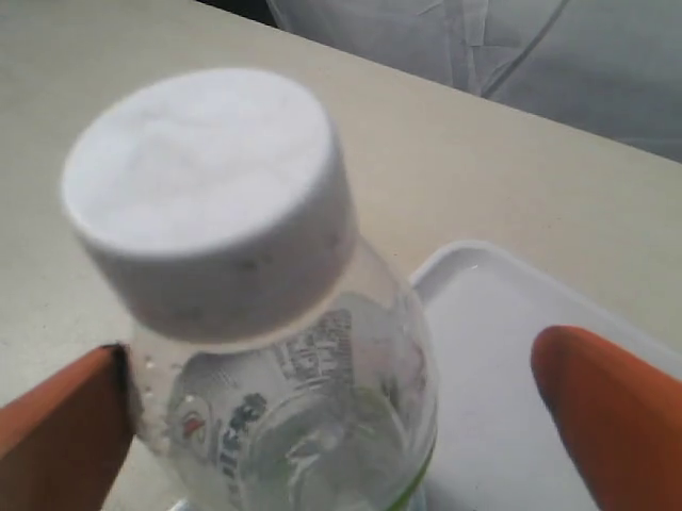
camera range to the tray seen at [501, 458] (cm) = 7
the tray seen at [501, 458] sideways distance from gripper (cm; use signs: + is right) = 2
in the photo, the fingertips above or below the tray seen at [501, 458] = above
